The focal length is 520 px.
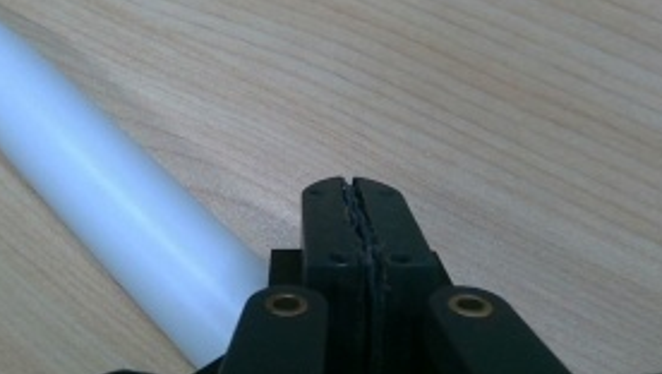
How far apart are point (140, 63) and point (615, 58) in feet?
0.440

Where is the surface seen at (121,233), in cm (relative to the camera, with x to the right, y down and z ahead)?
(-4.9, 1.1, 12.0)

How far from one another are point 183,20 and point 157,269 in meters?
0.086

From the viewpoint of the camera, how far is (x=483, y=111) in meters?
0.142

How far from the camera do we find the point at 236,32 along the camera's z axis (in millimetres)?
153

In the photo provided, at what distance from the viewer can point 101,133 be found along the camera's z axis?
0.132m

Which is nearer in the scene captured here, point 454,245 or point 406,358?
point 406,358

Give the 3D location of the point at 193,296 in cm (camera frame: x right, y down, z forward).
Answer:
(-2.5, 2.0, 9.3)

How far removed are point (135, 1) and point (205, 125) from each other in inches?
2.02

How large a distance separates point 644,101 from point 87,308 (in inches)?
6.00

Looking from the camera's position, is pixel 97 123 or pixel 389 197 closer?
pixel 389 197

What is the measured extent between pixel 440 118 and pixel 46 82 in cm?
10.7

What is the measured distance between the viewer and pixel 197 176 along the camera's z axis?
0.135m

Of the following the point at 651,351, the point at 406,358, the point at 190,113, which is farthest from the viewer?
the point at 190,113

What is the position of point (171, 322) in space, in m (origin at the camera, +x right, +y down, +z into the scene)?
(-0.030, 0.026, 0.097)

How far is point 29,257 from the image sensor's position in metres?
0.127

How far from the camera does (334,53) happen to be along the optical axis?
0.150 m

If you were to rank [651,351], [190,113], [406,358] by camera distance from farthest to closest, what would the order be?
[190,113]
[651,351]
[406,358]

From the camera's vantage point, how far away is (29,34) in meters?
0.154

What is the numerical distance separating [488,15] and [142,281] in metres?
0.120

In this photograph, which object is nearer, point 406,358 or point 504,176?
point 406,358

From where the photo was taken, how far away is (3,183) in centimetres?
13.5

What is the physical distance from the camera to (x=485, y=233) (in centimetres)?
12.9
